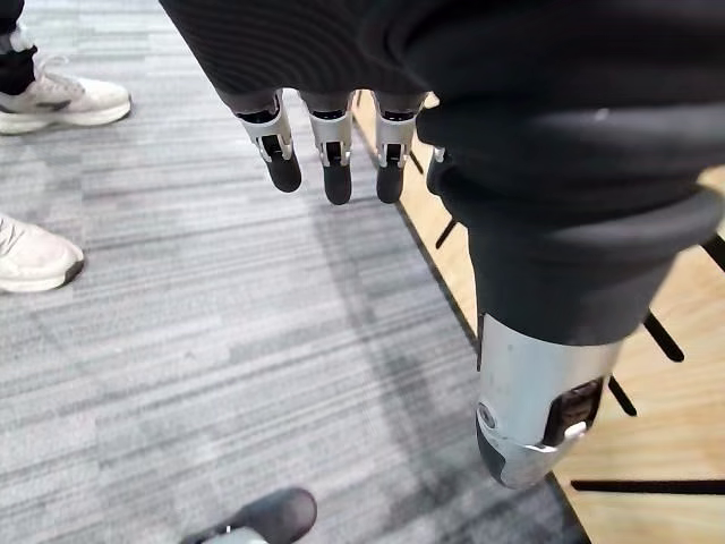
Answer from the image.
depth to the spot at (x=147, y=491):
482mm
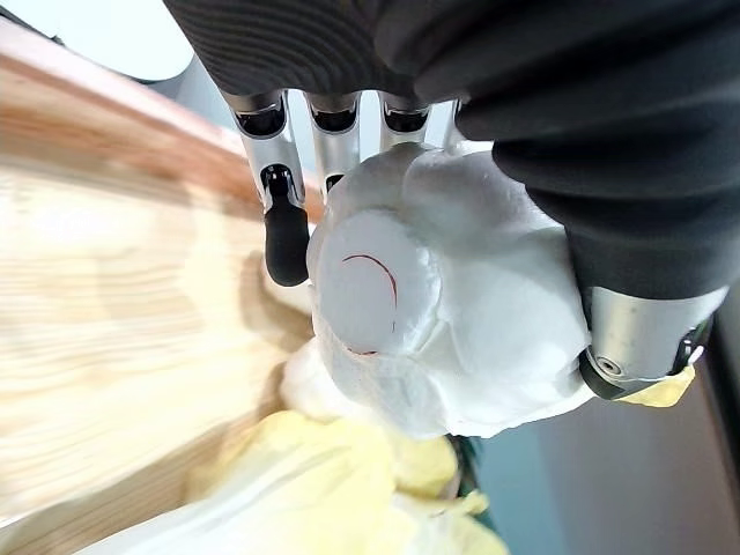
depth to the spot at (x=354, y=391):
108mm
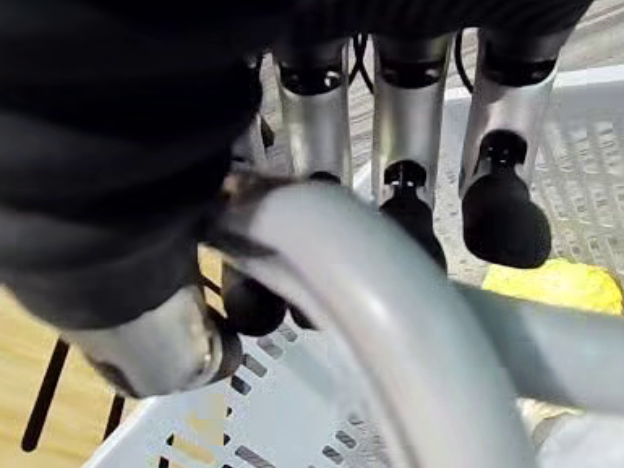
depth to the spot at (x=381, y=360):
67mm
